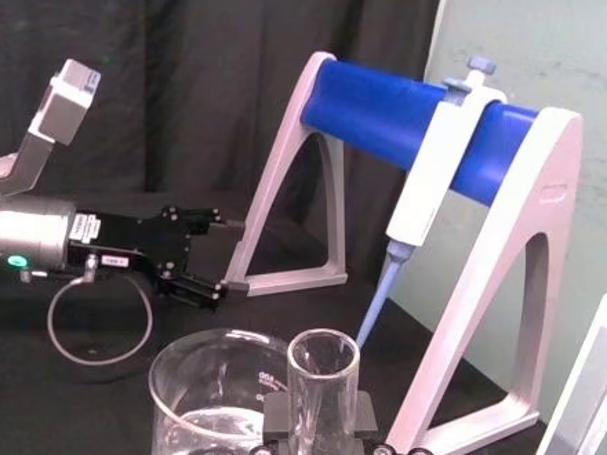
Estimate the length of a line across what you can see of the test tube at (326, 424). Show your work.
Physical size ≈ 1.5 cm
Opposite edges: (291, 424), (353, 424)
Apparent size = 353 - 291 = 62 px
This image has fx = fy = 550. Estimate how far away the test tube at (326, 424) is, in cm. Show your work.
Distance = focal length × physical size / apparent size = 550 × 1.5 / 62 = 13.3 cm
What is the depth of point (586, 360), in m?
0.317
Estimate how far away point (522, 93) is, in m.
0.826
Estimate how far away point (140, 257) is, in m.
0.447
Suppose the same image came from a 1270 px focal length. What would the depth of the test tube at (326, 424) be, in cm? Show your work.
Distance = focal length × physical size / apparent size = 1270 × 1.5 / 62 = 30.7 cm
